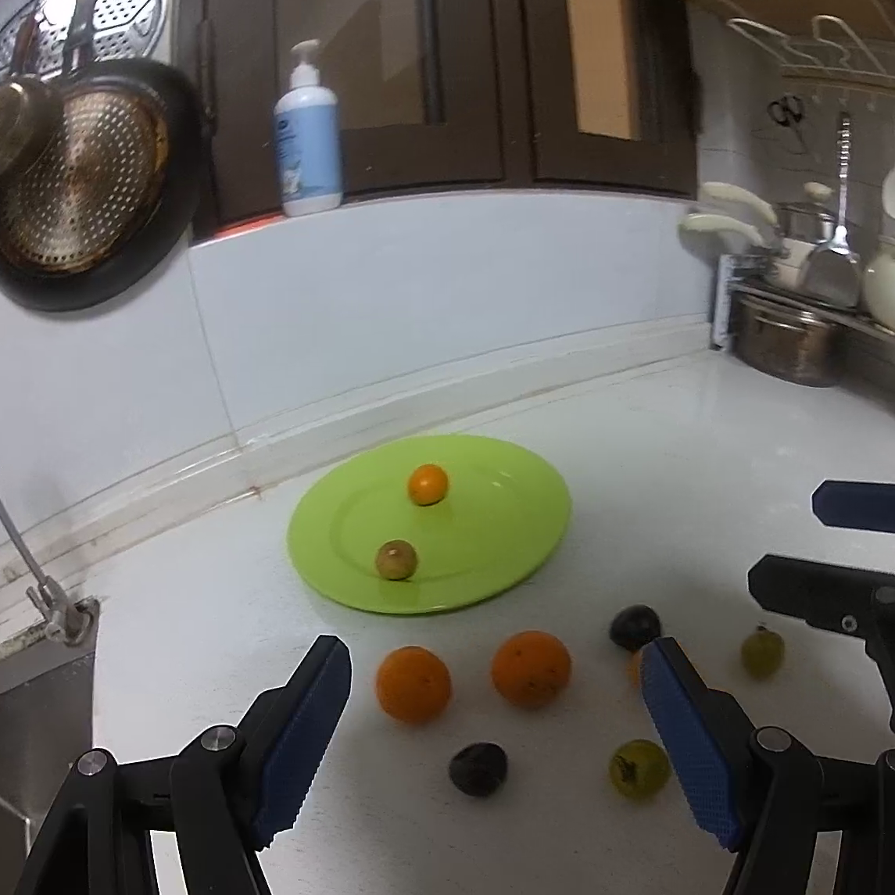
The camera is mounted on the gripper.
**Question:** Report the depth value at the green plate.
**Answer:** Approximately 14.2in.

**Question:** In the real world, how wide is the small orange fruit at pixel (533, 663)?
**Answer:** About 1.6in across.

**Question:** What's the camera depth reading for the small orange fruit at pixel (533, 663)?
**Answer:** Roughly 8.9in.

